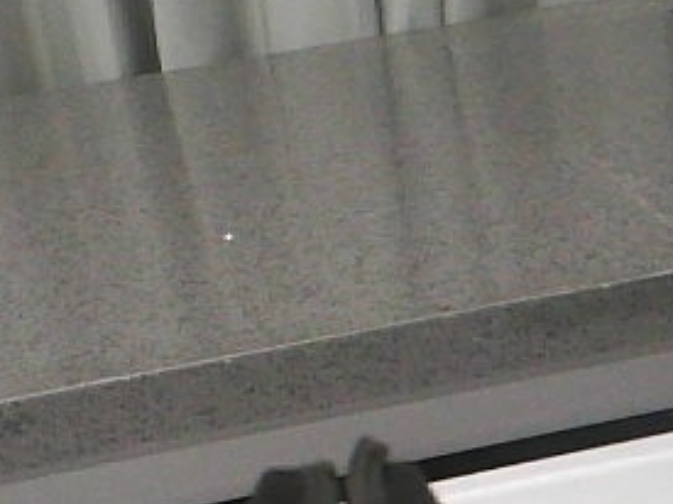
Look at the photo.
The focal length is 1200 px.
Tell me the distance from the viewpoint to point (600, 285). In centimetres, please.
approximately 59 centimetres
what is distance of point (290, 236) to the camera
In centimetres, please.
approximately 71 centimetres
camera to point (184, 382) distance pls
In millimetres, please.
approximately 575 millimetres
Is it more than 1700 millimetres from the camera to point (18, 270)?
no
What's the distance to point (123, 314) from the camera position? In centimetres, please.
approximately 64 centimetres
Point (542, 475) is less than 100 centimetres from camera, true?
yes
